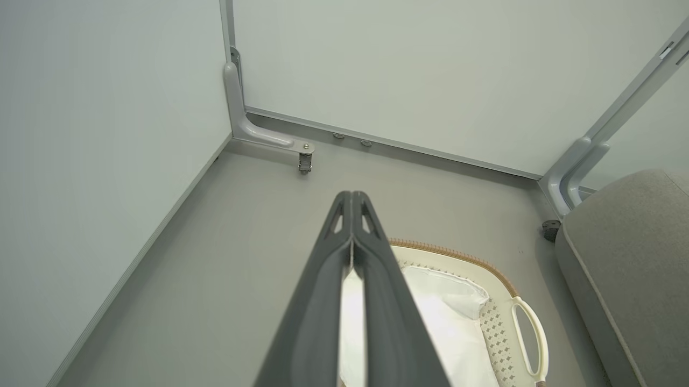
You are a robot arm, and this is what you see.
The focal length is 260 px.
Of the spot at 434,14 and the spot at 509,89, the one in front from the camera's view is the spot at 434,14.
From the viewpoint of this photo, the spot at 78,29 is 23.7 cm away.
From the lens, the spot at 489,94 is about 65.8 cm away.
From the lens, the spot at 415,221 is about 68.8 cm away.
